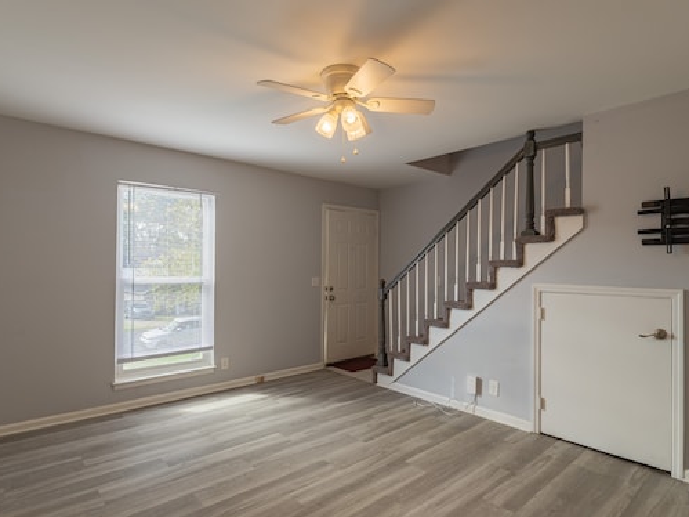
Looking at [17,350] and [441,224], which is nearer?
[17,350]

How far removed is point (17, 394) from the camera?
3.32 metres

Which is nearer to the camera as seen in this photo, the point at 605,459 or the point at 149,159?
the point at 605,459

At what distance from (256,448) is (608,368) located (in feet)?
8.79

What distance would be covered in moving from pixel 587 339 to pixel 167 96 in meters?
3.53

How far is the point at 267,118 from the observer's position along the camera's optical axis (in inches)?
129

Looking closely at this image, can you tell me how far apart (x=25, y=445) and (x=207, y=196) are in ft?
8.73

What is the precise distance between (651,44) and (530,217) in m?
1.50

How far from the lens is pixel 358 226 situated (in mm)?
5869

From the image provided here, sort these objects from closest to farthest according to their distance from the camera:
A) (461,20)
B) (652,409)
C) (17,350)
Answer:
(461,20) → (652,409) → (17,350)

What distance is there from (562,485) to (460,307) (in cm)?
169

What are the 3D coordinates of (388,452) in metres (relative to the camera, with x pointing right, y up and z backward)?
(0.33, -1.44, -2.94)

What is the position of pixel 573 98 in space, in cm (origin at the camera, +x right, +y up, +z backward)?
(161, 111, -283)

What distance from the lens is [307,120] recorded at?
3331mm

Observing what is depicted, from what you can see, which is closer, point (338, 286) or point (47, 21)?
point (47, 21)

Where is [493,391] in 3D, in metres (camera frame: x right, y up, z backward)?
(1.35, -1.20, -3.56)

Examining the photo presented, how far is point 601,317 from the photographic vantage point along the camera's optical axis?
9.62 ft

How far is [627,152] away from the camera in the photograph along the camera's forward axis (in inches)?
113

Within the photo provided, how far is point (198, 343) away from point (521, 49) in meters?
3.88

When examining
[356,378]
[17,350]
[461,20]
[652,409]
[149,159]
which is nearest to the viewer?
[461,20]

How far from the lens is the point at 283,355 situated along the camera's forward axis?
4967mm

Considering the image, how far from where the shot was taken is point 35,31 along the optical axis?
215 centimetres

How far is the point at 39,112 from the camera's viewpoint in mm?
3245
